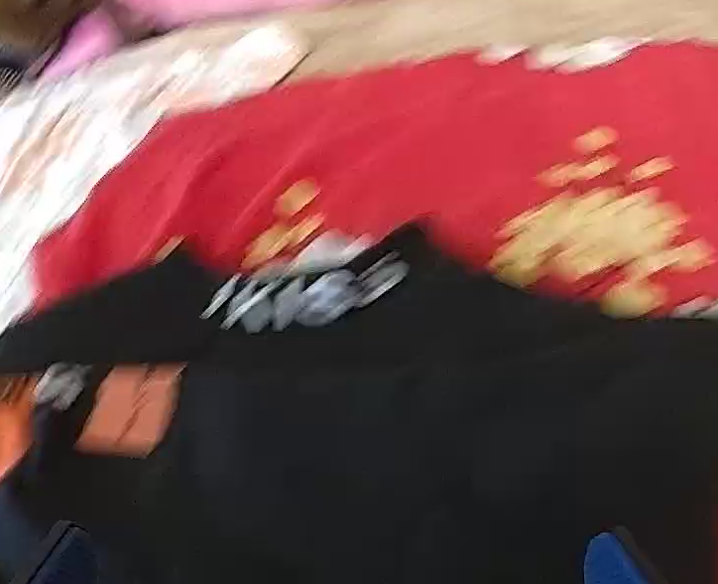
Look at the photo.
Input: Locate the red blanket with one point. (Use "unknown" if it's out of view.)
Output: <694, 188>
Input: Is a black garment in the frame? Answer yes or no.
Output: Yes
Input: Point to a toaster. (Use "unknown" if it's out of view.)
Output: unknown
